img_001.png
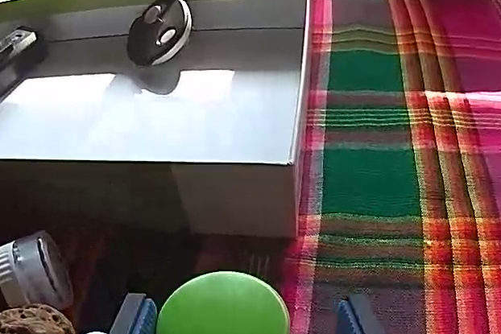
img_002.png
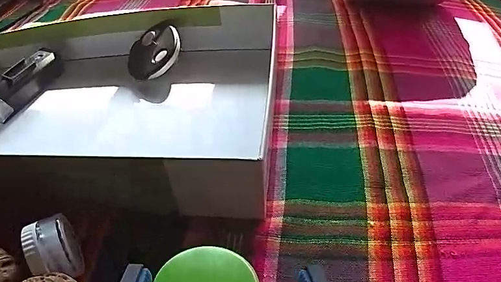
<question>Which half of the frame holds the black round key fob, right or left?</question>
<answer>left</answer>
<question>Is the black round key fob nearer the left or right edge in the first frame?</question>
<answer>left</answer>
